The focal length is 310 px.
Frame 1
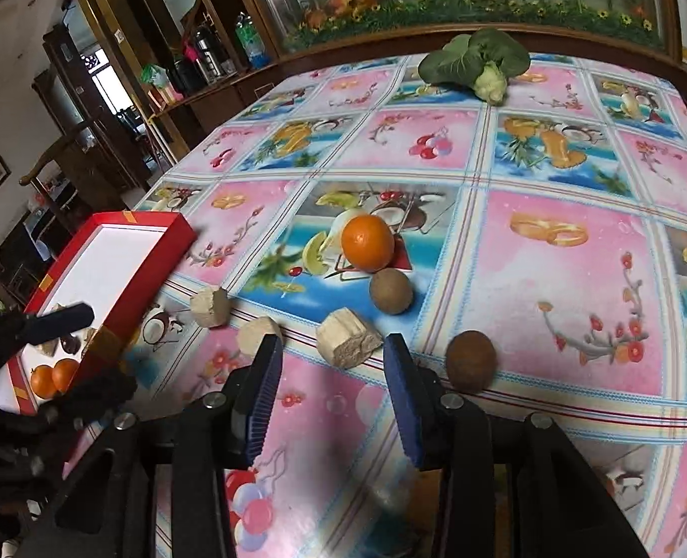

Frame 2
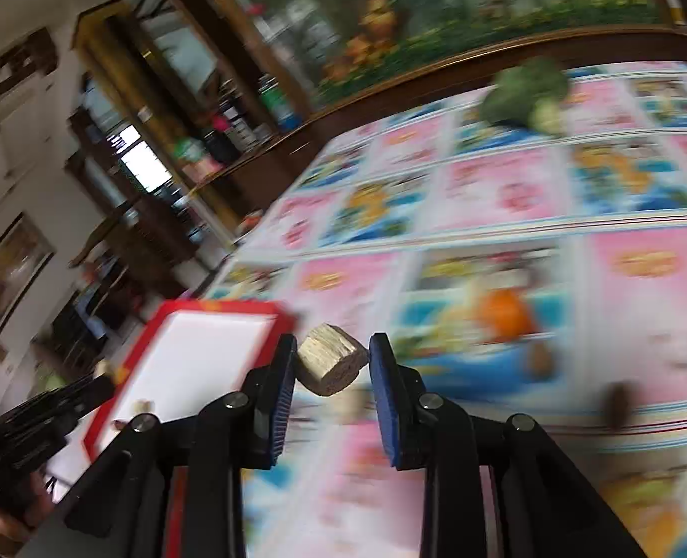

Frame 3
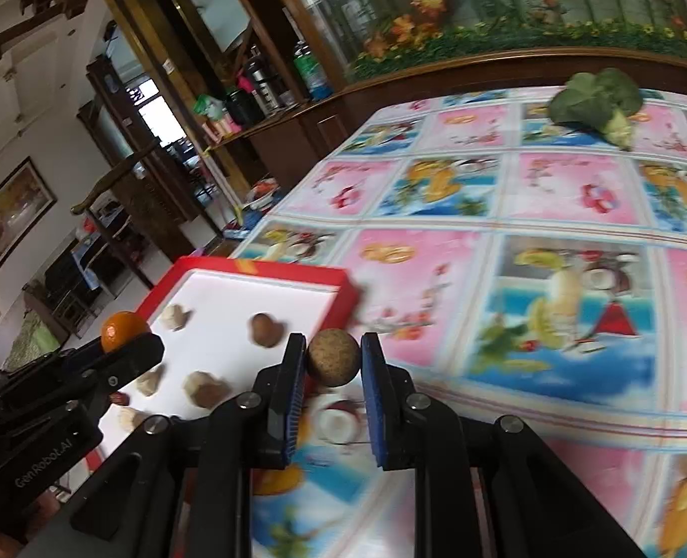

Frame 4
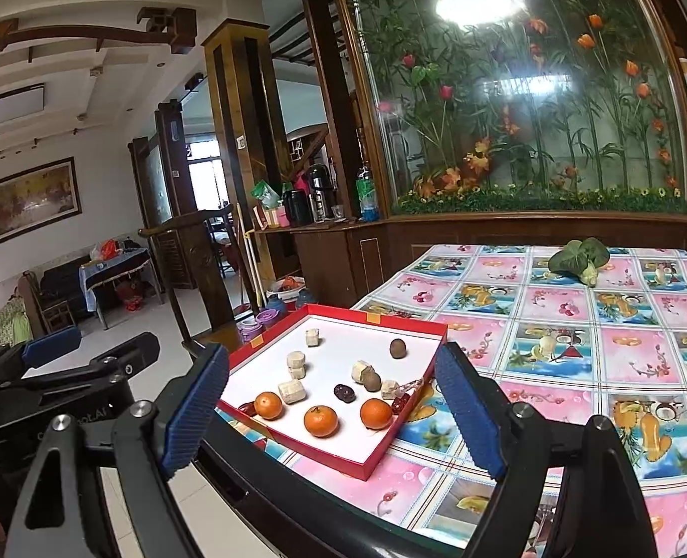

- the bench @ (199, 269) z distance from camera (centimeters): 120.4
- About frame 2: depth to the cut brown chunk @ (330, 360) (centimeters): 11.0
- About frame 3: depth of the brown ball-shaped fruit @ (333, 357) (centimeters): 11.3
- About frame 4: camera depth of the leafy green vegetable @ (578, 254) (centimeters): 49.6
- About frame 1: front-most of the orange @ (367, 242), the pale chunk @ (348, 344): pale chunk
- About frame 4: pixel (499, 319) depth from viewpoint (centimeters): 45.8
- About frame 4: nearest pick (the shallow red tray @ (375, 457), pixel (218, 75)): shallow red tray @ (375, 457)
